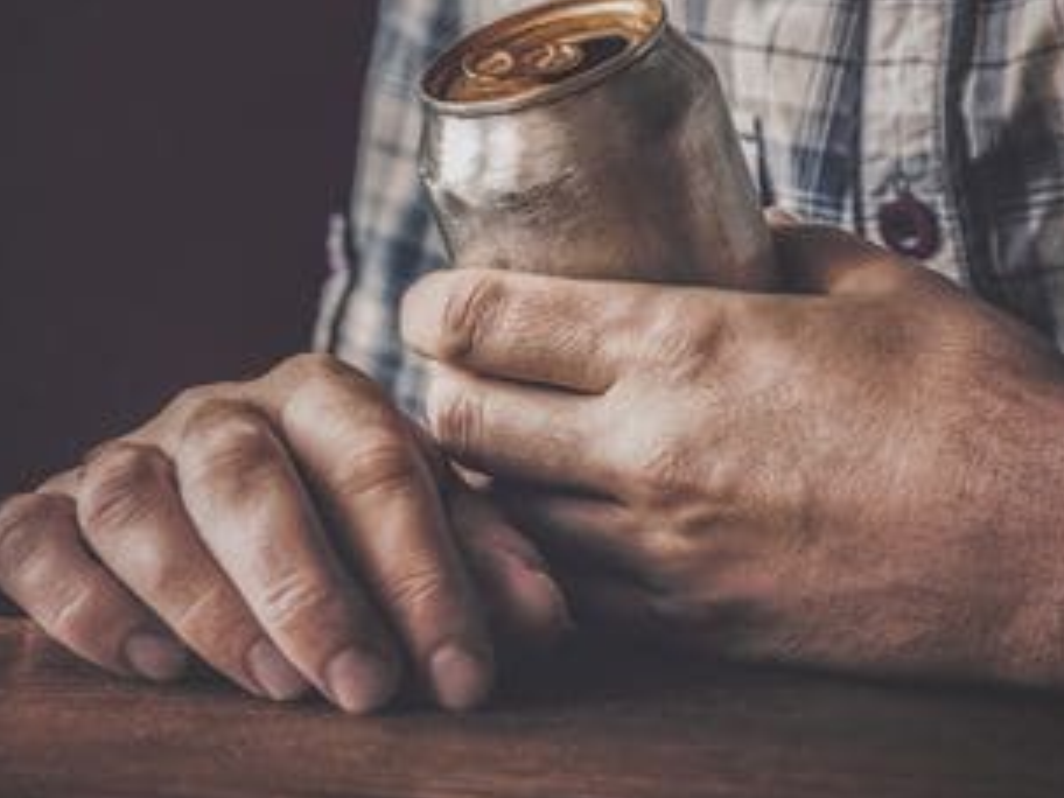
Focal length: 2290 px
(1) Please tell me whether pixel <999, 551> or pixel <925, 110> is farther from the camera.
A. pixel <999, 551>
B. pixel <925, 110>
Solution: B
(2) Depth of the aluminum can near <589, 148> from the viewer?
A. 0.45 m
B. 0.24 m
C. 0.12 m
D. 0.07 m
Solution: A
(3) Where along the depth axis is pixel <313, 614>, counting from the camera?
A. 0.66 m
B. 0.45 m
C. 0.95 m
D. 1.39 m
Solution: B
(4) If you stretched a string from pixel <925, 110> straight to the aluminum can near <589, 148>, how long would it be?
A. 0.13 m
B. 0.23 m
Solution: B
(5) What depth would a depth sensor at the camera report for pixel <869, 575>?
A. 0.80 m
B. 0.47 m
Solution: B
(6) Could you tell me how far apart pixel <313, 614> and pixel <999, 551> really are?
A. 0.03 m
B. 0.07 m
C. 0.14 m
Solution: C
